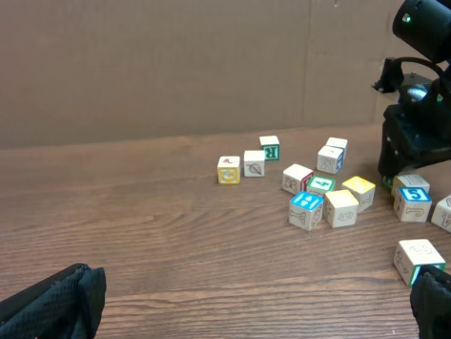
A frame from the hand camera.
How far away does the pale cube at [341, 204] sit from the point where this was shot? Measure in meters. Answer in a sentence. Relative to the camera, the pale cube at [341, 204] sits at a depth of 0.354 meters.
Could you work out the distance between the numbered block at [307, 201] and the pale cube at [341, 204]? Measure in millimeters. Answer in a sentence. The real-world distance between the numbered block at [307, 201] and the pale cube at [341, 204] is approximately 39 millimeters.
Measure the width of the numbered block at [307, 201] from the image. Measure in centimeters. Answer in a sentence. The width of the numbered block at [307, 201] is 4.0 centimeters.
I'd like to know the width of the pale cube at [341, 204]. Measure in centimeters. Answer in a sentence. The span of the pale cube at [341, 204] from edge to edge is 3.7 centimeters.
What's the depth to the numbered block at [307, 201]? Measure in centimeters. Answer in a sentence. The camera is separated from the numbered block at [307, 201] by 35.9 centimeters.
